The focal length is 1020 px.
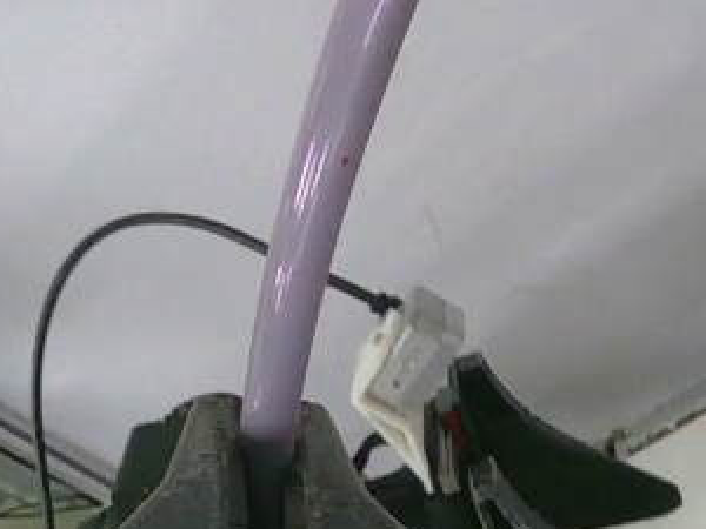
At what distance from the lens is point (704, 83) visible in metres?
0.664

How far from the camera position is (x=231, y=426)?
124 millimetres

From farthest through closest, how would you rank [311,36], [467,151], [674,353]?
[674,353] > [467,151] > [311,36]

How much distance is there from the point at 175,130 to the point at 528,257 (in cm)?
27.2

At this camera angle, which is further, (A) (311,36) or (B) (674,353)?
(B) (674,353)

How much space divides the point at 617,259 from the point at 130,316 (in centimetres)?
37.8

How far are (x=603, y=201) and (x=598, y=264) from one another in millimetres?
57

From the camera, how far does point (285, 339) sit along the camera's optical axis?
112mm

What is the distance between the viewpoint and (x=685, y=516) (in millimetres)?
697

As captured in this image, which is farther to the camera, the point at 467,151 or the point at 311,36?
the point at 467,151

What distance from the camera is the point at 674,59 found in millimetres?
654

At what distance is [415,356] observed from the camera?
0.391 metres

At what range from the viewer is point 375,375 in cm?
39.2

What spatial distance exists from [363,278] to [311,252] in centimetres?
66.8

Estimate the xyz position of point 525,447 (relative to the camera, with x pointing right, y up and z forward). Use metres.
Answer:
(0.081, -0.087, 0.485)

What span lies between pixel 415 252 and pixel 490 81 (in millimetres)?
149

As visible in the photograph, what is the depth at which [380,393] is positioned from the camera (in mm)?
391

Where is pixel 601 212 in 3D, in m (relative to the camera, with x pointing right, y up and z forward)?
(0.173, 0.036, 0.729)

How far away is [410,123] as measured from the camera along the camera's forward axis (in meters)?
0.690

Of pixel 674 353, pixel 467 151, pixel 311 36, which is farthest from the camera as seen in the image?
pixel 674 353

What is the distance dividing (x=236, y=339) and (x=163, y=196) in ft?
0.488

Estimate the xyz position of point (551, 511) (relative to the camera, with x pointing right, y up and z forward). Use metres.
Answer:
(0.095, -0.120, 0.494)
